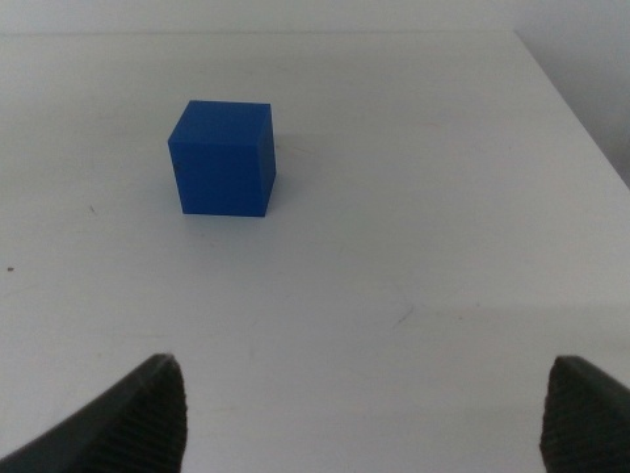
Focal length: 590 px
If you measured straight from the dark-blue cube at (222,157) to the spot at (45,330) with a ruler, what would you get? 5.1 inches.
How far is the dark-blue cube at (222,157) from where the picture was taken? 13.4 inches.
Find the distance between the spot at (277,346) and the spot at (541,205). 7.7 inches.
